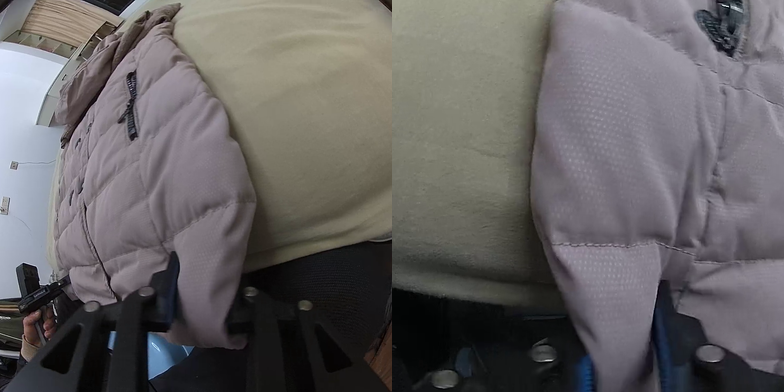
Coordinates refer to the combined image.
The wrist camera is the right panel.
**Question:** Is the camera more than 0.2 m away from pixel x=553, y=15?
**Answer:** Nope.

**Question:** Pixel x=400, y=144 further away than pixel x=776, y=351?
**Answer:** Nope.

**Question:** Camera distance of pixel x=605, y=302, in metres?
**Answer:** 0.097 m from the camera.

